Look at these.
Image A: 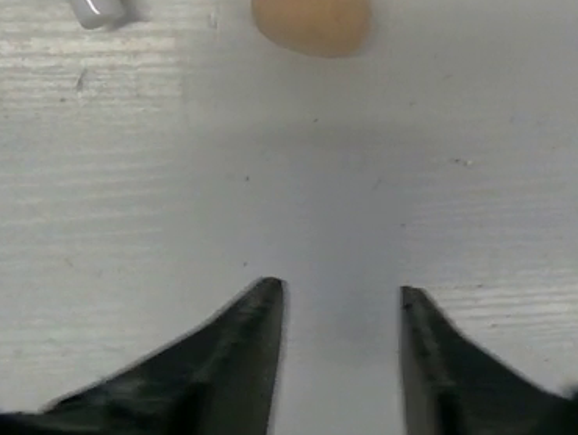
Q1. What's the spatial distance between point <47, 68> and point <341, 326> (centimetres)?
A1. 14.5 cm

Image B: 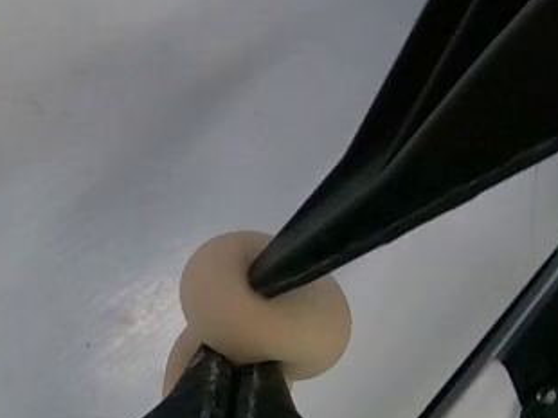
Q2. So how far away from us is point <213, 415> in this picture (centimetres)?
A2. 10.0 cm

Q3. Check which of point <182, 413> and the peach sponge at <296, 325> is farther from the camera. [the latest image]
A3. the peach sponge at <296, 325>

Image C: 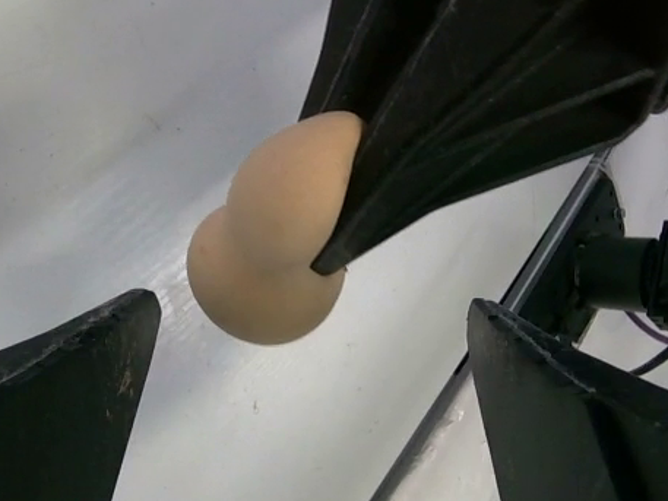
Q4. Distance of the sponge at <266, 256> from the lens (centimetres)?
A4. 11.0 cm

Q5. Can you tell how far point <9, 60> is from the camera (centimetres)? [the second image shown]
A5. 25.3 cm

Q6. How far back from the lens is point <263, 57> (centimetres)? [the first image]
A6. 22.5 cm

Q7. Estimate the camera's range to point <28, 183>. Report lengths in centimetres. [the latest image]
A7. 20.5 cm

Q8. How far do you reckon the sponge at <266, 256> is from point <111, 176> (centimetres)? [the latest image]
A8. 14.1 cm

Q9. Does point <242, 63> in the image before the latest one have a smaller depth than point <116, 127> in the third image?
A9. no

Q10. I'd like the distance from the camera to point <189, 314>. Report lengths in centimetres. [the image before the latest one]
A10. 13.8 cm

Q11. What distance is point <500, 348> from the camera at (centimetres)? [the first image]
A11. 26.4 cm

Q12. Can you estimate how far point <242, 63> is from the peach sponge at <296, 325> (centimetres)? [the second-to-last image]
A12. 19.9 cm

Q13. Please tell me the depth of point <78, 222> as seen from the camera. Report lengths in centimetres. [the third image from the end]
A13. 23.3 cm

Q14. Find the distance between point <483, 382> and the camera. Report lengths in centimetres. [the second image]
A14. 41.9 cm

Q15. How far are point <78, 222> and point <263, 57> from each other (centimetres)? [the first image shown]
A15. 9.0 cm

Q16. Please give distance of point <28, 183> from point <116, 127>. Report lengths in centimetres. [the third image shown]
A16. 4.0 cm

